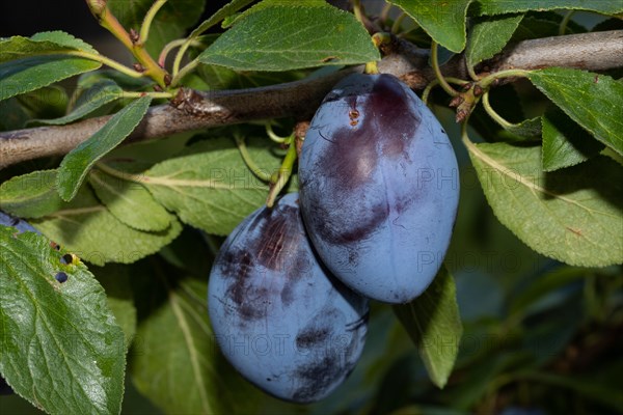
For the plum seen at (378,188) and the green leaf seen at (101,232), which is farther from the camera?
the green leaf
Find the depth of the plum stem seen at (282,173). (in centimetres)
29.7 cm
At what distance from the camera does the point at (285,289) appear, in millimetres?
290 mm
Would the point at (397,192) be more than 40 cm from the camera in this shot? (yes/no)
no
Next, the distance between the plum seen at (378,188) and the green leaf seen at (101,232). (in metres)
0.083 m
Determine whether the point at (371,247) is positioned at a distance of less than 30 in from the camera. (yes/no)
yes
